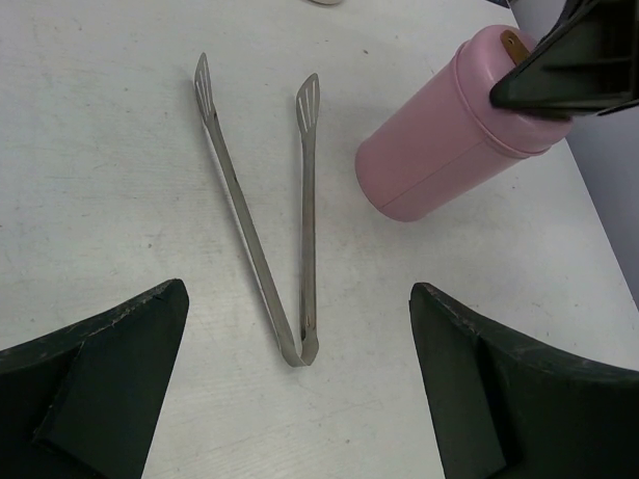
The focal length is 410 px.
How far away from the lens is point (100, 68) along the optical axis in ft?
1.089

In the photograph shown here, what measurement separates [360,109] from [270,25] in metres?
0.132

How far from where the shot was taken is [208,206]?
337 millimetres

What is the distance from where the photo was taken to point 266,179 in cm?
37.3

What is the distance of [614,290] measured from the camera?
593 millimetres

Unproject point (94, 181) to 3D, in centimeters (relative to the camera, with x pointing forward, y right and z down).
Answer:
(30.0, -16.8, -4.3)

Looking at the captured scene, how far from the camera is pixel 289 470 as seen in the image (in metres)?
0.298

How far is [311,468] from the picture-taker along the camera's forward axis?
0.306m

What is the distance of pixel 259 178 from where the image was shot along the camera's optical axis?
0.370 m

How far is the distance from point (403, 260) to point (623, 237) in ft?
1.515

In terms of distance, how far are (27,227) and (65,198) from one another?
0.102 feet

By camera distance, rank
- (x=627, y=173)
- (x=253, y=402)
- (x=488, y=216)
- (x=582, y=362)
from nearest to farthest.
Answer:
(x=582, y=362)
(x=253, y=402)
(x=488, y=216)
(x=627, y=173)

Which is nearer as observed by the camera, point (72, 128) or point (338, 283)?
point (72, 128)

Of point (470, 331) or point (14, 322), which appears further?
point (14, 322)

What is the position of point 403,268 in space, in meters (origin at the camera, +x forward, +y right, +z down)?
(0.415, 0.085, 0.029)

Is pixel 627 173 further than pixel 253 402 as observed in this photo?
Yes

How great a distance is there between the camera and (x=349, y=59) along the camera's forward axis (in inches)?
19.04

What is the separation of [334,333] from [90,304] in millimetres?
191

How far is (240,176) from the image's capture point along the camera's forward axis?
1.186 ft

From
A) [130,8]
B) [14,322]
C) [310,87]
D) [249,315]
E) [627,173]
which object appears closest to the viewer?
[14,322]

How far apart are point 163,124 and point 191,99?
0.040 meters

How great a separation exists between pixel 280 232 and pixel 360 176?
0.116m

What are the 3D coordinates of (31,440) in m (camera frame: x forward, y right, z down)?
(0.069, -0.050, 0.035)
